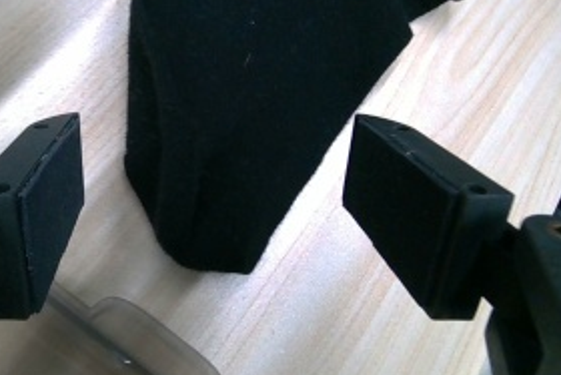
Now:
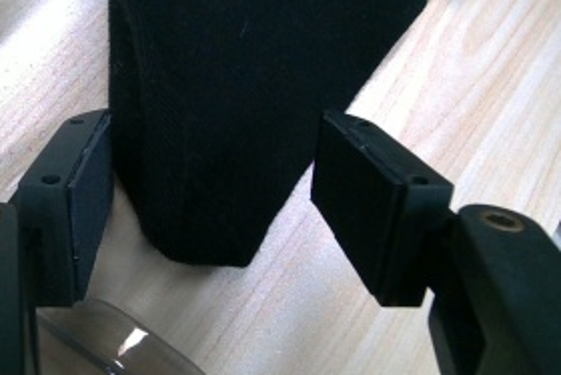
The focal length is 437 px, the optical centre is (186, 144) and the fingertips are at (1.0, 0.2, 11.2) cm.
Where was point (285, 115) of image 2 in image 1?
[286, 135]
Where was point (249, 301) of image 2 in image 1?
[255, 303]
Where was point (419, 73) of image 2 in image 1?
[410, 98]
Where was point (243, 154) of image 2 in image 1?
[248, 170]
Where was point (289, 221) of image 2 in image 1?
[289, 232]
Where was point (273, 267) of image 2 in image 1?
[277, 273]
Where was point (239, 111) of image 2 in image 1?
[245, 131]
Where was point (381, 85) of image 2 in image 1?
[375, 108]
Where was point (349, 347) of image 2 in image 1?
[347, 348]
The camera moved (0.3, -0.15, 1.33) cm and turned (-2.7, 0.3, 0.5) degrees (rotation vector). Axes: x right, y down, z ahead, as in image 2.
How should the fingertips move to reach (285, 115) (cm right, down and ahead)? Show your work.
Same point in image 1: (286, 135)
Lens distortion: small
Without the rotation = (286, 135) rotated by (2.7, -0.3, -0.5) degrees = (284, 114)
Disparity in x = 284 - 285 = -1 px, too small to triangulate
Depth by eye ≈ 11.6 cm
Right of the camera = (x - centre x) * depth / focal length = (285 - 186) * 11.6 / 437 = 2.6 cm
Down from the camera = (y - centre y) * depth / focal length = (115 - 144) * 11.6 / 437 = -0.8 cm
Offset = (right, down, depth) - fingertips = (2.6, -0.8, 11.6) - (1.0, 0.2, 11.2) = (1.6, -1.0, 0.4) cm
Is that point where the fingertips would close? maybe
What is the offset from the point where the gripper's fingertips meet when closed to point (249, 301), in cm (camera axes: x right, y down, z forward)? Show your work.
Same point in image 1: (255, 303)
Lens distortion: small
Without the rotation = (255, 303) rotated by (2.7, -0.3, -0.5) degrees = (253, 279)
Disparity in y = 279 - 301 = -22 px
Pixels from centre = 279 - 144 = 135 px
Depth = (focal length * move down - pixels from centre * move ahead) / disparity = (437 * (-0.15) - 135 * 1.33) / (-22) = (-65.55 - 179.55) / (-22) = -245.1 / (-22) = 11.1 cm
Right of the camera = (x - centre x) * depth / focal length = (249 - 186) * 11.1 / 437 = 1.6 cm
Down from the camera = (y - centre y) * depth / focal length = (301 - 144) * 11.1 / 437 = 4.0 cm
Offset = (right, down, depth) - fingertips = (1.6, 4.0, 11.1) - (1.0, 0.2, 11.2) = (0.6, 3.8, -0.1) cm
Is that point where the fingertips would close? no
